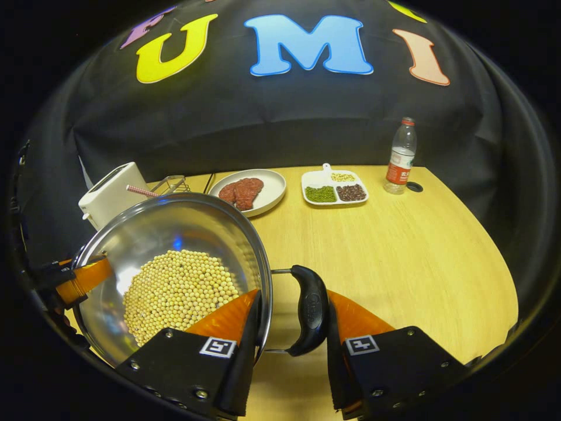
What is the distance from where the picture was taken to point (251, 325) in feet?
0.280

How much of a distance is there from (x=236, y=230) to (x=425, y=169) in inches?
26.50

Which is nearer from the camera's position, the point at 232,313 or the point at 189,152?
the point at 232,313

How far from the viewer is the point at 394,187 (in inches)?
16.16

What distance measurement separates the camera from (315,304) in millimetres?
97

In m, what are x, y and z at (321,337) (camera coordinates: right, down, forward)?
(0.022, 0.079, 0.080)

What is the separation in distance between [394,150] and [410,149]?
42mm

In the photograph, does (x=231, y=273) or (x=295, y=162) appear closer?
(x=231, y=273)

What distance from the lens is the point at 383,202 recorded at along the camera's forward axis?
1.317 ft

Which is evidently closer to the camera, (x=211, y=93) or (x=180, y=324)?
(x=180, y=324)

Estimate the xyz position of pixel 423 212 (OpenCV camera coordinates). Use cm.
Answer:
(33.5, 0.3, 35.0)

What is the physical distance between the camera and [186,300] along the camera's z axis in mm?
162

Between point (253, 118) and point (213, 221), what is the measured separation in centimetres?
42.6

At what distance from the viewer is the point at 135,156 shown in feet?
1.883

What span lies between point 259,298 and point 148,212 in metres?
0.193

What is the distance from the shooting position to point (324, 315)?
9.1cm

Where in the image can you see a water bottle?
(400, 156)

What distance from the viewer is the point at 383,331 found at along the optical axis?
0.065 metres

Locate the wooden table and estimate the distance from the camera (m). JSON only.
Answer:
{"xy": [396, 263], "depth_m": 0.267}

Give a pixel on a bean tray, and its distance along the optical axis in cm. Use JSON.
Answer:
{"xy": [335, 187], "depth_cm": 44.9}
